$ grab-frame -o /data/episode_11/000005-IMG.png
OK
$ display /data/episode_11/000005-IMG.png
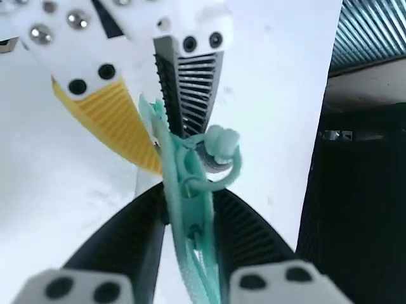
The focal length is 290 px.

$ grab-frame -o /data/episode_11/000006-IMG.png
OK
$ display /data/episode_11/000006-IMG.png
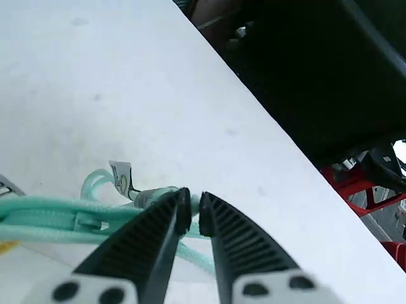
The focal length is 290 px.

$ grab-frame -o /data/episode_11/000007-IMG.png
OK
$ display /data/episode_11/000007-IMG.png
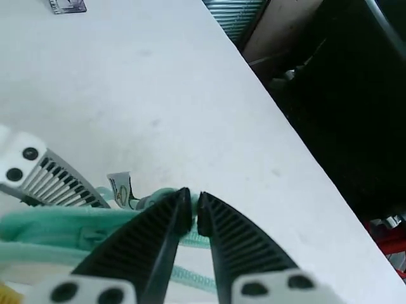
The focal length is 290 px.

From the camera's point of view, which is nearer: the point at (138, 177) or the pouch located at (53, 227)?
the pouch located at (53, 227)

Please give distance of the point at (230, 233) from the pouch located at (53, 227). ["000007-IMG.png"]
85mm

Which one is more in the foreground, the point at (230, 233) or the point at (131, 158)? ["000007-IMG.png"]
the point at (230, 233)

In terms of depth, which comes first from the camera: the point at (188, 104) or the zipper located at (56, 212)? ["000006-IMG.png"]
the zipper located at (56, 212)

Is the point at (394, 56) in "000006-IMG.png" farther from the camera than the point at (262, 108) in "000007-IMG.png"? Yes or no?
yes

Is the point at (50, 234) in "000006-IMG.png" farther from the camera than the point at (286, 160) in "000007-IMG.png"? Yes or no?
no

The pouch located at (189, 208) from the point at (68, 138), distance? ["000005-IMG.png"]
208mm

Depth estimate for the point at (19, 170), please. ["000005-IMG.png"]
255mm

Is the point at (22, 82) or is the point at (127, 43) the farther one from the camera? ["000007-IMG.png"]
the point at (127, 43)

